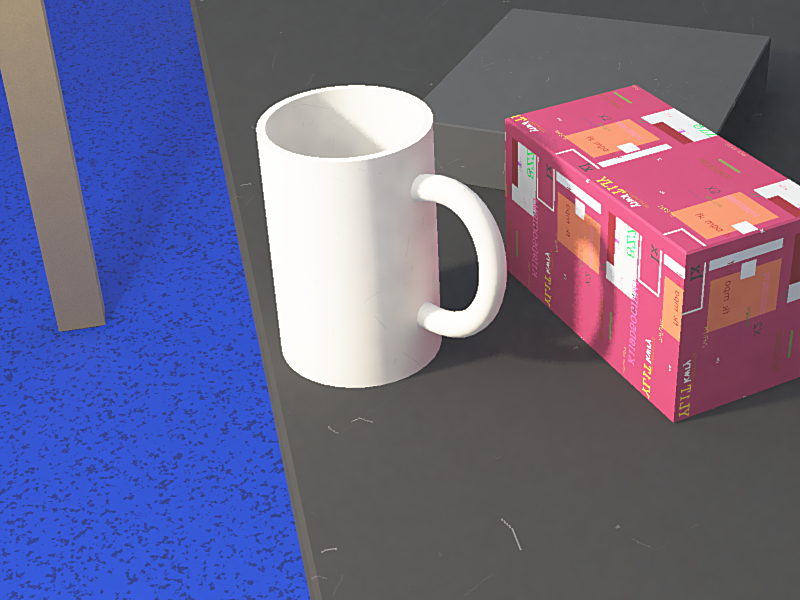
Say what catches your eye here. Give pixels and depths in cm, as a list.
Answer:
- mug (365,235): 49.8 cm

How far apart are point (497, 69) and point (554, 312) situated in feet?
0.615

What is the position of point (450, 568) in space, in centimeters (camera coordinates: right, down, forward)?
(1.7, 8.8, 44.8)

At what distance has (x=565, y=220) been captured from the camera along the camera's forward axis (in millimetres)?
539

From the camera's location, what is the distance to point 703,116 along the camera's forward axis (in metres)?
0.650

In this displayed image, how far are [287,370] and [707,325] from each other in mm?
167

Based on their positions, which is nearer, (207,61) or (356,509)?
(356,509)

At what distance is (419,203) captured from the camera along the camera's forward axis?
19.89 inches

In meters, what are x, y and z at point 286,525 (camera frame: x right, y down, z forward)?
(-0.137, 0.273, 1.650)

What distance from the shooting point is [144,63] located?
2.888 metres

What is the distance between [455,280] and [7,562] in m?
1.178

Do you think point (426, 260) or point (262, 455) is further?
point (262, 455)

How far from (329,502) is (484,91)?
0.922 feet

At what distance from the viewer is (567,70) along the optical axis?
27.69 inches

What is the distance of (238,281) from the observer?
2.129 metres

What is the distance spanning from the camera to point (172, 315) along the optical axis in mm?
2056

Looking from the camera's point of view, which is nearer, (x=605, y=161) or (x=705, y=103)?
(x=605, y=161)

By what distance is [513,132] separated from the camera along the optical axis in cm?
55.9
